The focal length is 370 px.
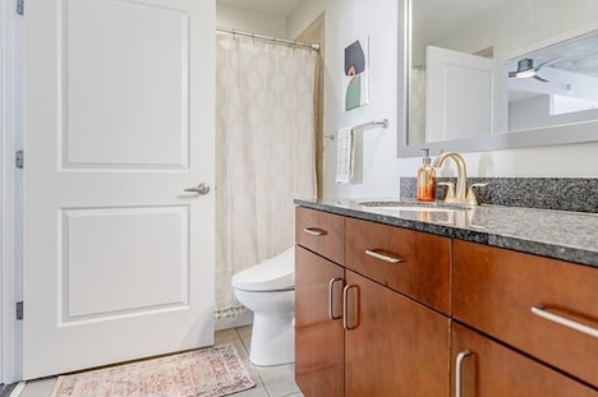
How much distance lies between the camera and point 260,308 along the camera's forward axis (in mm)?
1828

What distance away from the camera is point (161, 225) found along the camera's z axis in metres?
2.03

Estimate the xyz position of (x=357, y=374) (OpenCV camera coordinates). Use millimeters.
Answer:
(169, 500, 1054)

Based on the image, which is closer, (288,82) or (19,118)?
(19,118)

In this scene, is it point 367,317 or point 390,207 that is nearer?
point 367,317

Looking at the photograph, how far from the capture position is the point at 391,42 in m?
1.81

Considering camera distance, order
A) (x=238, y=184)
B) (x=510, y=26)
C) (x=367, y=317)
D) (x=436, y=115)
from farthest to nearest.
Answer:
1. (x=238, y=184)
2. (x=436, y=115)
3. (x=510, y=26)
4. (x=367, y=317)

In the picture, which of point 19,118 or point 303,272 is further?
point 19,118

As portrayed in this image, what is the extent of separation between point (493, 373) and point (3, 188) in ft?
6.69

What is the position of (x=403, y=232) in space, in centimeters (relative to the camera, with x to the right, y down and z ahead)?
(24, 8, 83)

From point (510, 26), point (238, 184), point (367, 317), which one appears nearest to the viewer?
point (367, 317)

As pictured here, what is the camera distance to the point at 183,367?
6.25 feet

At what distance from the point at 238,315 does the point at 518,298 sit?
2.04 metres

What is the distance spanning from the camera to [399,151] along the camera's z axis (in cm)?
176

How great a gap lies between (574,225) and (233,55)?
2.10 metres

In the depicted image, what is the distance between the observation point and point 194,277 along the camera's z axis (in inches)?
82.7

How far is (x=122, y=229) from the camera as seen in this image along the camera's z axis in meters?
1.97

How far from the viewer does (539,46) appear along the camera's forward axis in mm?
1123

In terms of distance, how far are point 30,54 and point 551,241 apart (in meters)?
2.16

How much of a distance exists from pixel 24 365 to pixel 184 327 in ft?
2.22

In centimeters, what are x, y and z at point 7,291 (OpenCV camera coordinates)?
(-129, 42, 181)

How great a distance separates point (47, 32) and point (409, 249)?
1929 millimetres

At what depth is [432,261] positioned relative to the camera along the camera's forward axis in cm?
74
